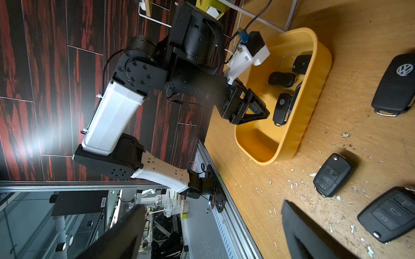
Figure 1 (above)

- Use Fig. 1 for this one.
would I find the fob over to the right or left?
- right
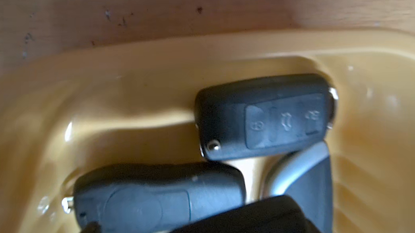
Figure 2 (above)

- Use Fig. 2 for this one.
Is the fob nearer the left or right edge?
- left
